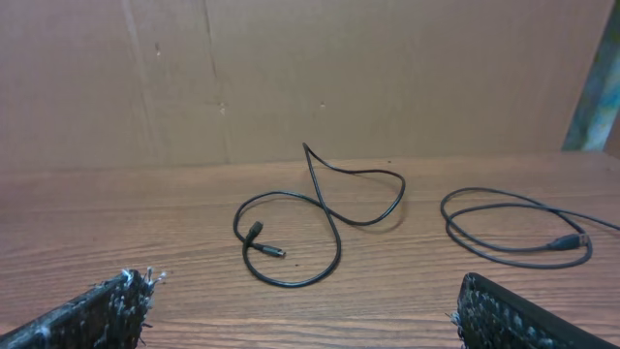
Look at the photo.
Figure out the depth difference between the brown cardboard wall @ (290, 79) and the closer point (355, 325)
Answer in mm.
approximately 284 millimetres
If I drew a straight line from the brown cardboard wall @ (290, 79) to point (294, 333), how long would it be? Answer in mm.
approximately 429 millimetres
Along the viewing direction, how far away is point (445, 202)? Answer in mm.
approximately 469 millimetres
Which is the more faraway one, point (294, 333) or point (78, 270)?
point (78, 270)
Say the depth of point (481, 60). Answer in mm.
approximately 550 millimetres
